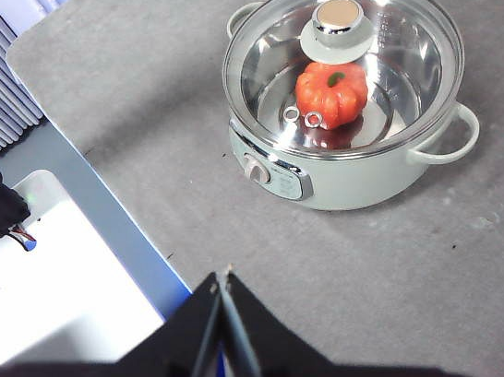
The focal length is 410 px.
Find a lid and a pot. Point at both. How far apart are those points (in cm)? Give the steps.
Lid: at (353, 57), depth ≈ 39.6 cm
Pot: at (353, 171), depth ≈ 40.0 cm
Offset across the image ≈ 10.8 cm
Depth offset = 40.0 − 39.6 = 0.4 cm
Distance = √(offset across the image² + depth offset²) = √(10.8² + 0.4²) = 10.8 cm
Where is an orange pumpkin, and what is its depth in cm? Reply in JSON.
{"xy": [331, 92], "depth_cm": 45.8}
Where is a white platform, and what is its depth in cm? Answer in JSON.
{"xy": [21, 297], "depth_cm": 53.9}
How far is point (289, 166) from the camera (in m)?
0.419
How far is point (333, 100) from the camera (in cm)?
45.7
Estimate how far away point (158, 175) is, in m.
0.578
